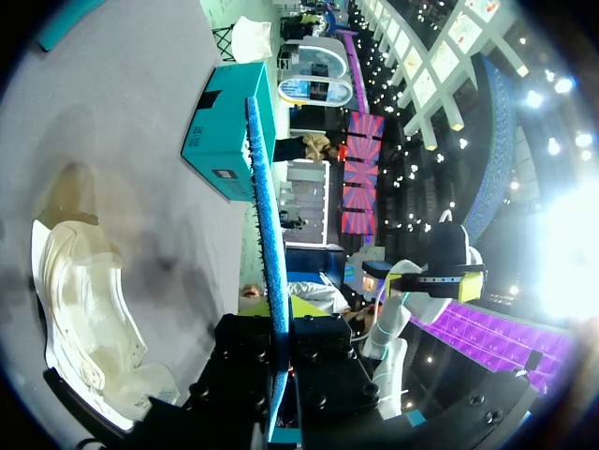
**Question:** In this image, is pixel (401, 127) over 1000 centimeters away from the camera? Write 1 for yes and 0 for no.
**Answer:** 0

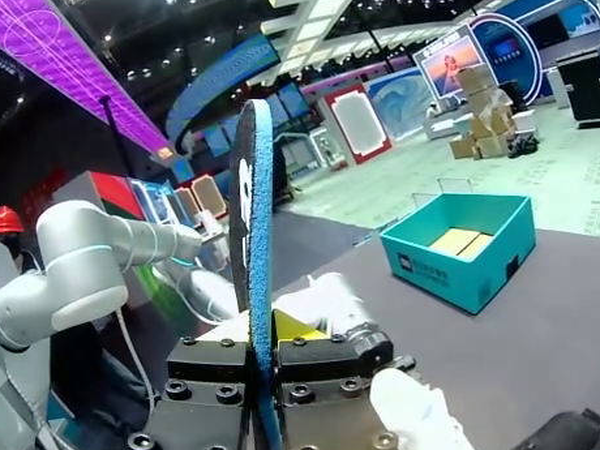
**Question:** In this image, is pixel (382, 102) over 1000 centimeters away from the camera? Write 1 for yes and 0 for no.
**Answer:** 0

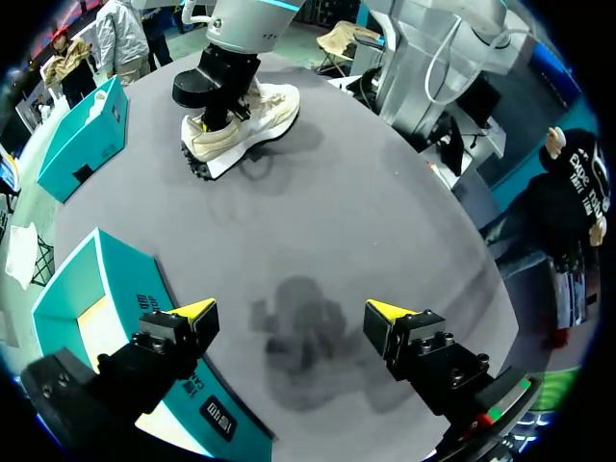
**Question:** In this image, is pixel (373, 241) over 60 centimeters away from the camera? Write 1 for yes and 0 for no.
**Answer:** 0

